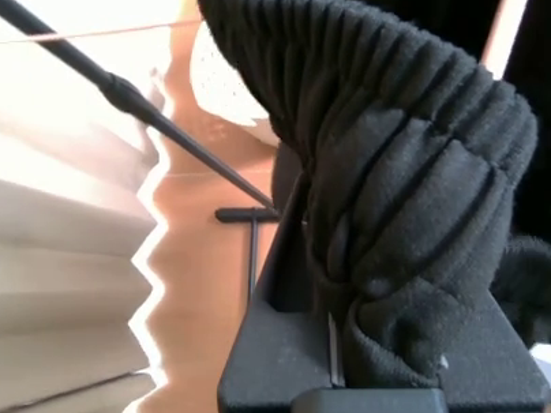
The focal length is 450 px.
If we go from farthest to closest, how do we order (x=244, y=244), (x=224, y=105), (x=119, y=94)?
(x=244, y=244), (x=224, y=105), (x=119, y=94)

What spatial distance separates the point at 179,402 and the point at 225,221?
21.03 inches

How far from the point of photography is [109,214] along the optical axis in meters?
1.24

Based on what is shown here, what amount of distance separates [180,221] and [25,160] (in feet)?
1.71

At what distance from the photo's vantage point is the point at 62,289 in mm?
1076

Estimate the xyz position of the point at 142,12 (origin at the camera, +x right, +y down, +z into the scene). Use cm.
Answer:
(-41.1, -60.6, 142.2)

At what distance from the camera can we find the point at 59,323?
1066 mm

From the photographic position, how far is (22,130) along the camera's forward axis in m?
0.97

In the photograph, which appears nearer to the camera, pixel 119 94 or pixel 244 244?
pixel 119 94

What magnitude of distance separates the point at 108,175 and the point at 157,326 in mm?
472

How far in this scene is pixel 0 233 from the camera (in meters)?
0.92

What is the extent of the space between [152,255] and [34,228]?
17.94 inches

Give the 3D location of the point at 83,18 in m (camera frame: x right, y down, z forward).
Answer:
(-0.477, -0.473, 1.156)

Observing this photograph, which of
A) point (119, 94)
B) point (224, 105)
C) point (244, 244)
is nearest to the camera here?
point (119, 94)

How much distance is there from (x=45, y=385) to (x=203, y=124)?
0.84 m

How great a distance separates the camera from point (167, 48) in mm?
1582

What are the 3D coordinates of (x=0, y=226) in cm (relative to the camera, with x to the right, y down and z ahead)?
(-53.2, 4.0, 92.2)

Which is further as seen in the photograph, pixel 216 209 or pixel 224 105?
pixel 216 209

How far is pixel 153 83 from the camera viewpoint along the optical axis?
1490 millimetres

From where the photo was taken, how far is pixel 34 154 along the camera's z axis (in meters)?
1.00

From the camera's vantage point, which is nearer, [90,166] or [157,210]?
[90,166]

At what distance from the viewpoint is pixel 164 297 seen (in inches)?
54.67

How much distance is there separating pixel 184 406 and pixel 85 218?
0.60 metres
